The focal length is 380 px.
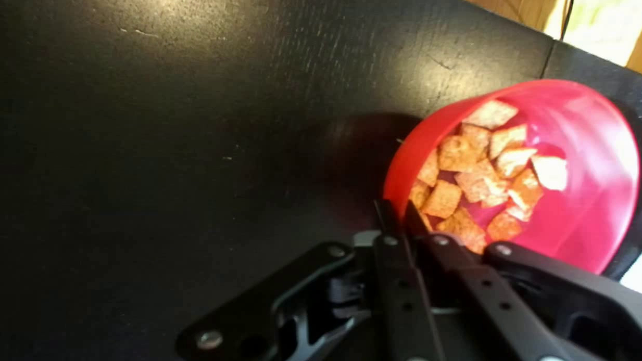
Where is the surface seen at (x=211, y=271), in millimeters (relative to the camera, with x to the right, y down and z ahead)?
(-67, 56, 235)

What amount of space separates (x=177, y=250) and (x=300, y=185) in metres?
0.083

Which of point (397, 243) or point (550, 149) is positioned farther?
point (550, 149)

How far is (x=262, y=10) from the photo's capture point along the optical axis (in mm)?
217

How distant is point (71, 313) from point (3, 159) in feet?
0.311

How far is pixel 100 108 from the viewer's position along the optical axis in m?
0.213

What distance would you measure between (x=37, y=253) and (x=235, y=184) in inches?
4.62

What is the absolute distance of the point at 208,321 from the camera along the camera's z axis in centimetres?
9.1

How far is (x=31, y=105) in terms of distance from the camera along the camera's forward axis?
20.9cm

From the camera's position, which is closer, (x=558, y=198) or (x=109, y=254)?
(x=558, y=198)

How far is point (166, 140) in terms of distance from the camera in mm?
220

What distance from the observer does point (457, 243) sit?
0.415ft

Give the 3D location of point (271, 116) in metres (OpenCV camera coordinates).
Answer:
(-0.029, -0.038, 0.226)

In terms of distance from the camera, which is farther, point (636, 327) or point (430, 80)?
point (430, 80)

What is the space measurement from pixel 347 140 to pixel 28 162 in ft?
0.585

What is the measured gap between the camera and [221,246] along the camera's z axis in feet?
0.765

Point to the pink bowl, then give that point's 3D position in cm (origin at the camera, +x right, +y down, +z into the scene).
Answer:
(580, 203), at (12.9, 1.2, 18.8)

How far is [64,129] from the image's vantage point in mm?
212
